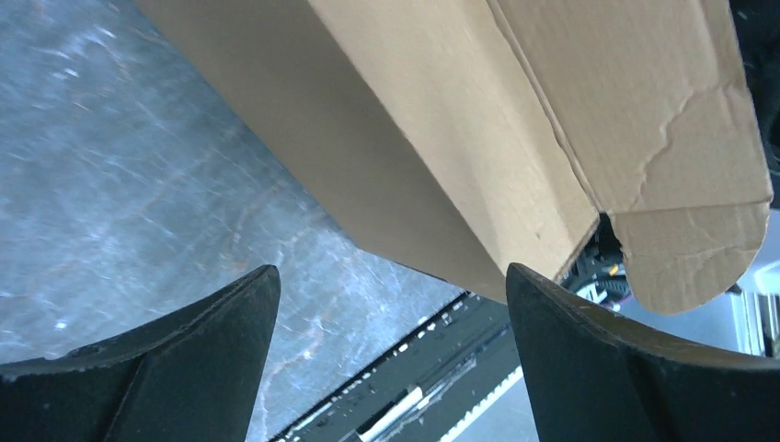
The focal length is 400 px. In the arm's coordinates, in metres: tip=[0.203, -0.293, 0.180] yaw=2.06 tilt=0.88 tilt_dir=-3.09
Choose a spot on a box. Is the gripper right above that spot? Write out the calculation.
Box: pixel (442, 138)
Spot straight below the gripper: (290, 226)
Offset right in the image ≈ 0.016 m
Offset up in the image ≈ 0.048 m
Image right, in the arm's axes = (cos(yaw), sin(yaw)) = (cos(2.06), sin(2.06)) = (-0.470, 0.883)
Image up, in the arm's axes = (-sin(yaw), cos(yaw)) = (-0.883, -0.470)
Move = offset right * image right + offset up * image up = 0.016 * (-0.470, 0.883) + 0.048 * (-0.883, -0.470) = (-0.050, -0.008) m
Target = tip + move = (0.203, -0.293) + (-0.050, -0.008) = (0.153, -0.301) m
Distance to move = sqrt((-0.050)^2 + (-0.008)^2) = 0.051 m
Lined up (within 0.02 m)? 0.051 >= 0.02, so no
